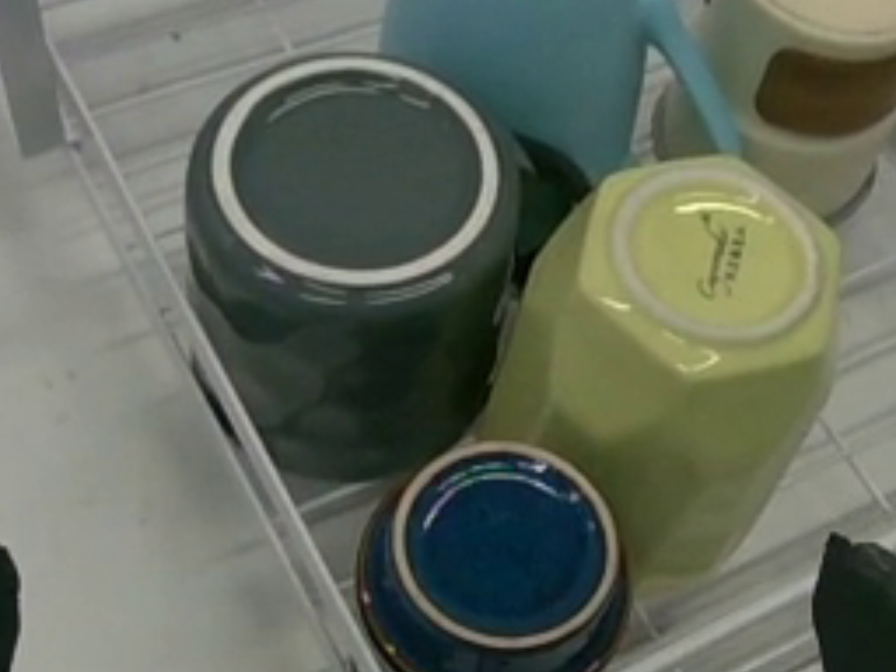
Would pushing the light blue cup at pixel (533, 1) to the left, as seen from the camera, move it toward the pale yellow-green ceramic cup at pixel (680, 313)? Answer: No
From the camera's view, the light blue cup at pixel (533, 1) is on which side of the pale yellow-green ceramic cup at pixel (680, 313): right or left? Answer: Left
